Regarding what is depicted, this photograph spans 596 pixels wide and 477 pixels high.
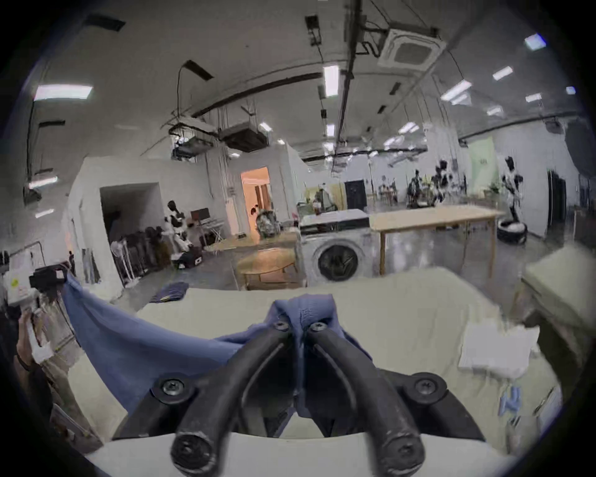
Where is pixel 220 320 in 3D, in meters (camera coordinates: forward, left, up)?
(0.772, 0.390, -0.413)

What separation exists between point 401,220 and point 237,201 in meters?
6.168

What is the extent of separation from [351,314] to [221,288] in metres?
2.213

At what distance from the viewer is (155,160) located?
3.768m

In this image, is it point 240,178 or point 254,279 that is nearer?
point 254,279

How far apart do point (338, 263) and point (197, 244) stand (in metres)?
5.225

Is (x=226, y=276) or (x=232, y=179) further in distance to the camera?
(x=232, y=179)

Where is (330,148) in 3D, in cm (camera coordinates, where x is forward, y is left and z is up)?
(742.8, -150.3, 414.7)

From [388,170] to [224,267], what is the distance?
24.415 ft

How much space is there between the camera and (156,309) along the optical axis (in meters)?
0.850

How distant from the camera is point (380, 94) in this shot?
5511 millimetres

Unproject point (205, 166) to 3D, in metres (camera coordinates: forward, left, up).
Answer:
(5.707, 3.461, 2.699)

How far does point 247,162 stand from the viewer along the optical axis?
6219 mm

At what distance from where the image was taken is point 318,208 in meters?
1.917

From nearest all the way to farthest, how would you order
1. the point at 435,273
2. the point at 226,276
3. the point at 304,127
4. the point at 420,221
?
the point at 435,273 < the point at 420,221 < the point at 226,276 < the point at 304,127

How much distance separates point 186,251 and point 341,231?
139.79 inches

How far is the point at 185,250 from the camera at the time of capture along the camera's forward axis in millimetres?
3472

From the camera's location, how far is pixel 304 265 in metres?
1.539

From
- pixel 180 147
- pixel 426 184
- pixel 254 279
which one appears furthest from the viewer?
pixel 426 184

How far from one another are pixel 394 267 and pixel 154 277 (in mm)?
4919

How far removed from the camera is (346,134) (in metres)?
7.026

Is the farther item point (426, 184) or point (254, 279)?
point (426, 184)

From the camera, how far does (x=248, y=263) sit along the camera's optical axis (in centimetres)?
200.5
